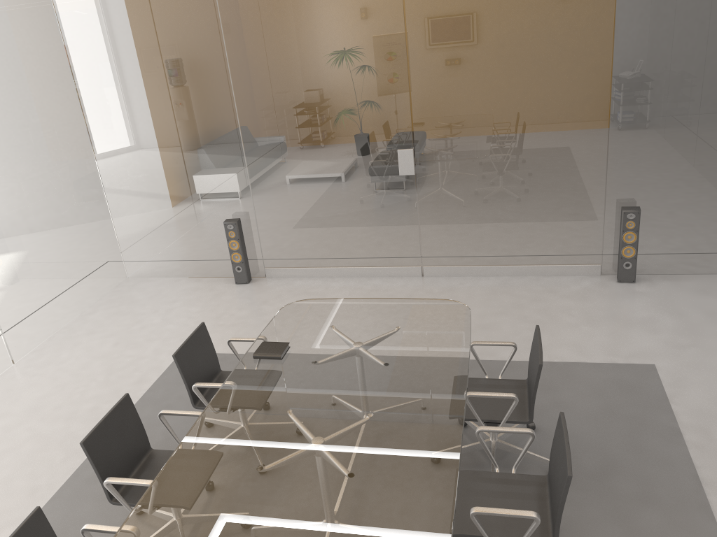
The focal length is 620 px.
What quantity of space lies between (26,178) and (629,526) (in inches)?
218

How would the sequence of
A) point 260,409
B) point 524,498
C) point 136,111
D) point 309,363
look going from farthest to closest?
point 136,111
point 309,363
point 260,409
point 524,498

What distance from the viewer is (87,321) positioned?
6.19 metres

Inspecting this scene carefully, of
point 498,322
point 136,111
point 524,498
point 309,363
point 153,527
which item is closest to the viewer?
point 153,527

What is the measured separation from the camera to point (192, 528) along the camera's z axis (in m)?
2.54

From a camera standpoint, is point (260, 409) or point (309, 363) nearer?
point (260, 409)

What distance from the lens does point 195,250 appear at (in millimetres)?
6824

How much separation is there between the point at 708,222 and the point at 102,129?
19.5 ft

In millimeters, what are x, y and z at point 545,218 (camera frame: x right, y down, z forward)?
(1760, -470, 5835)

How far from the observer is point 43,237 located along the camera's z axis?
5896 millimetres

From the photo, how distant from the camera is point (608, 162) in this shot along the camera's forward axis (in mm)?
5525

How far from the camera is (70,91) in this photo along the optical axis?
6275 mm

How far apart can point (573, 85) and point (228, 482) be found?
4329 mm

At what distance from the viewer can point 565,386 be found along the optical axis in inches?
172

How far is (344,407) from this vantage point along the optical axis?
3.20 meters

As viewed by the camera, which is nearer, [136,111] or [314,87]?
[314,87]

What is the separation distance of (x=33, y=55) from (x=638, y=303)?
592 centimetres

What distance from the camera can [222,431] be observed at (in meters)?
3.12

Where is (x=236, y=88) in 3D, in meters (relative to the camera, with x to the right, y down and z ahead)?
(-1.17, -1.73, 5.97)

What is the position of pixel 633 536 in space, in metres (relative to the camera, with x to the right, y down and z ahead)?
(1.39, 1.36, 3.14)

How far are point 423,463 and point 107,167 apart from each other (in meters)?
5.26

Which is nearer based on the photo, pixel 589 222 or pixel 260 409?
pixel 260 409

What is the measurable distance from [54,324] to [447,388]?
14.4 feet
